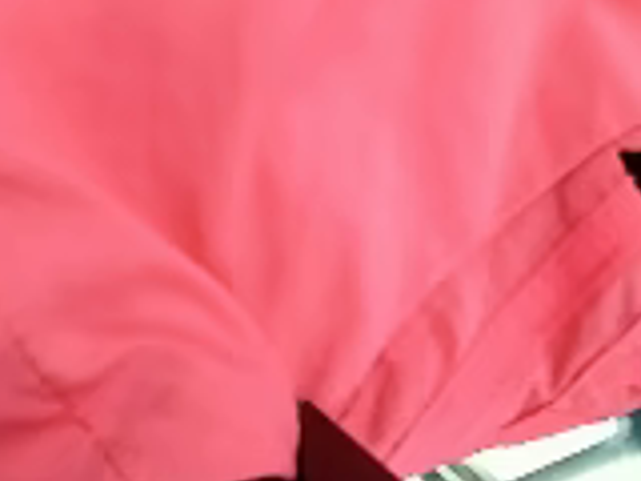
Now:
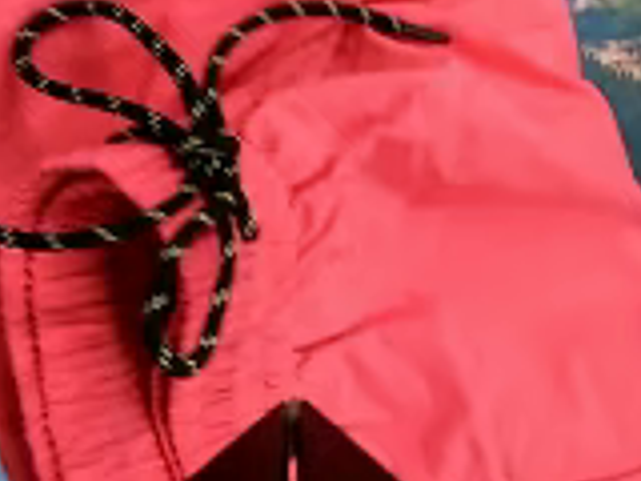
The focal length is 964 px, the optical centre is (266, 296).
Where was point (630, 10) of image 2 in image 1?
out of view
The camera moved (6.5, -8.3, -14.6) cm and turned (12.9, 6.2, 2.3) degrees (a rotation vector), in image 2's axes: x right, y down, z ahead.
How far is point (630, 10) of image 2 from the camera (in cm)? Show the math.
In image 1: out of view, so can't triangulate
Depth by eye ≈ 42.6 cm
